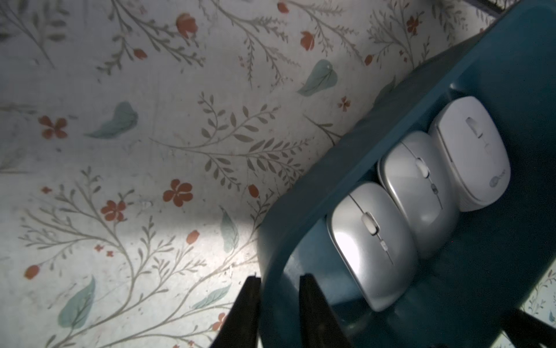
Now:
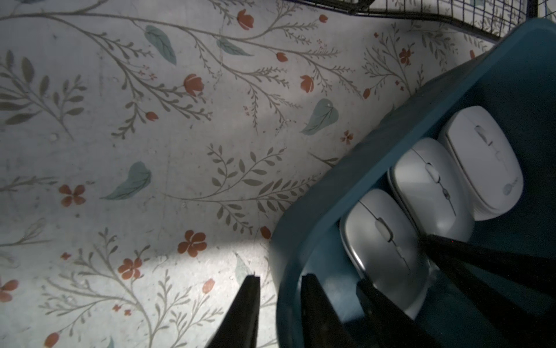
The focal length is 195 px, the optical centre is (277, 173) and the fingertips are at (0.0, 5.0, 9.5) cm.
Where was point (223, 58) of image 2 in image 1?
[220, 0]
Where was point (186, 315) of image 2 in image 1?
[169, 263]
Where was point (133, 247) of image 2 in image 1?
[117, 189]
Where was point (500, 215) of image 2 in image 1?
[486, 207]
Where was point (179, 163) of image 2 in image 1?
[167, 108]
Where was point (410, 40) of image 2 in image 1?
[419, 8]
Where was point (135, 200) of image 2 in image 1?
[120, 142]
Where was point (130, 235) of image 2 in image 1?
[114, 177]
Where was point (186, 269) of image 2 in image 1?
[170, 218]
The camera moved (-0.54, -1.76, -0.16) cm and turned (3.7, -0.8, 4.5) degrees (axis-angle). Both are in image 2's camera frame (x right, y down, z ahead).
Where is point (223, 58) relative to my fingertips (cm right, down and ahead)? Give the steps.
Same point in image 1: (220, 0)
Lens distortion: small, but non-square pixels can throw off triangulation
Estimated depth ≈ 12.5 cm
Right of the camera ≈ -3.4 cm
Down from the camera ≈ -6.9 cm
From the fingertips = (right, down, depth) − fingertips = (-3.4, -6.9, 12.5) − (0.0, 5.0, 9.5) = (-3.4, -11.9, 3.0) cm
Would the fingertips close on that exact spot? no
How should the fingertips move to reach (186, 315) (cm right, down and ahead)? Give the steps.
Same point in image 1: (169, 263)
Lens distortion: small, but non-square pixels can throw off triangulation
Estimated depth ≈ 12.5 cm
Right of the camera ≈ -5.8 cm
Down from the camera ≈ 8.6 cm
From the fingertips = (right, down, depth) − fingertips = (-5.8, 8.6, 12.5) − (0.0, 5.0, 9.5) = (-5.8, 3.6, 3.0) cm
Would the fingertips close on that exact spot? no
